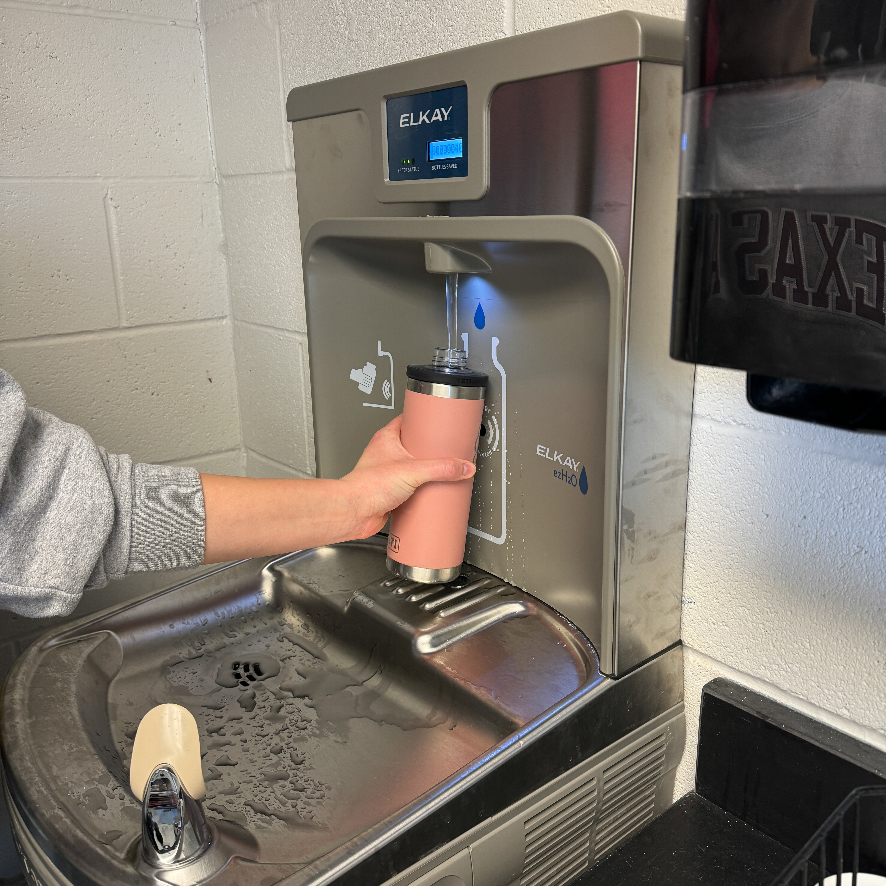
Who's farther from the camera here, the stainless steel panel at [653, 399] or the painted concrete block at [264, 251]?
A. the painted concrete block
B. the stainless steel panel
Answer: A
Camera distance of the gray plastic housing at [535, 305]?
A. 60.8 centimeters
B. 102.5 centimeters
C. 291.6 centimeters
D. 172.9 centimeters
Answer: B
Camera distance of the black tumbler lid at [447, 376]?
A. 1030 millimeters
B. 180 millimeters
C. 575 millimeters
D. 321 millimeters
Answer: A
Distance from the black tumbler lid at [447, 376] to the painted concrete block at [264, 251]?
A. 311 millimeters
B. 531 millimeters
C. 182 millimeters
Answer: B
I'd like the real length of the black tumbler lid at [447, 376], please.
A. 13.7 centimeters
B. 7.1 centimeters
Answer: B
